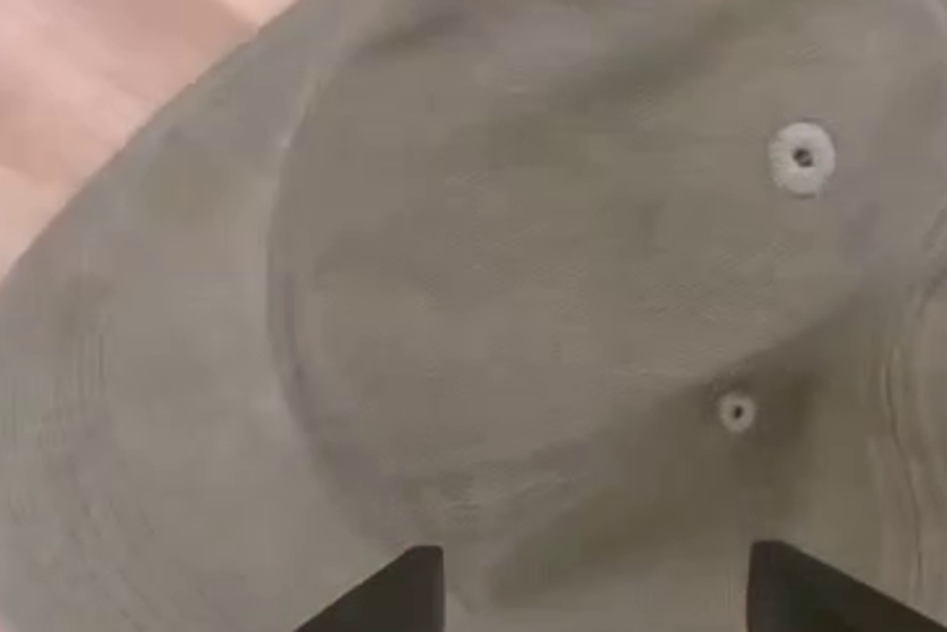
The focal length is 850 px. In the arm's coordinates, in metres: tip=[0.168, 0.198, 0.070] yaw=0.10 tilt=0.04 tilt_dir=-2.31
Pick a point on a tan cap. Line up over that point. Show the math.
Tan cap: at (530, 325)
Going straight down, the gripper lands at: (591, 474)
Error right in the picture ≈ -0.011 m
Error up in the picture ≈ 0.025 m
Picture right, in the arm's axes = (cos(yaw), sin(yaw)) = (cos(0.10), sin(0.10)) = (0.995, 0.100)
Picture up, in the arm's axes = (-sin(yaw), cos(yaw)) = (-0.100, 0.995)
Move = error right × picture right + error up × picture up = -0.011 × (0.995, 0.100) + 0.025 × (-0.100, 0.995) = (-0.013, 0.024) m
Goal = tip + move = (0.168, 0.198) + (-0.013, 0.024) = (0.155, 0.222) m
Length of the move = √((-0.013)² + 0.024²) = 0.027 m
Lined up before moving (within 0.02 m)? 0.027 ≥ 0.02, so no
